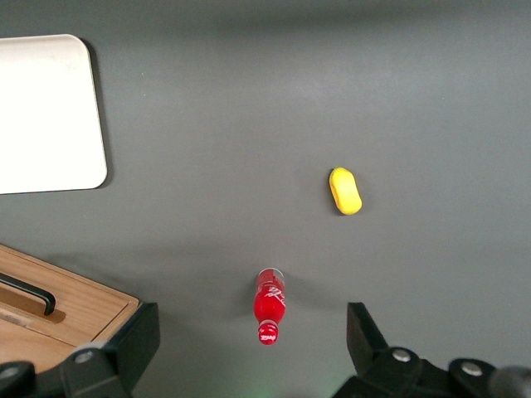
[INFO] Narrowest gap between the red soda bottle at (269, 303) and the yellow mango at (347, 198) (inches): 6.4 inches
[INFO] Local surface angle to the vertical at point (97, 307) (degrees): 2°
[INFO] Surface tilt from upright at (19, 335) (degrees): 29°
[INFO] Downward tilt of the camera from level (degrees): 80°
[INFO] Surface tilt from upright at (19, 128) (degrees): 90°
